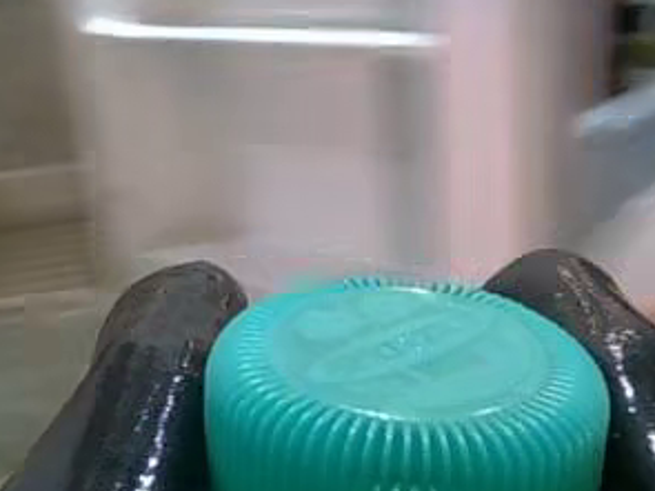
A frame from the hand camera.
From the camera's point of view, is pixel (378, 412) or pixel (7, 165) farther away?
Pixel (7, 165)
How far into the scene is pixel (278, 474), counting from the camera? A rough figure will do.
6 cm
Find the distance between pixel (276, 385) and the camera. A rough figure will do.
7 cm
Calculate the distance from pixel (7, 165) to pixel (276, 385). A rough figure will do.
89 cm
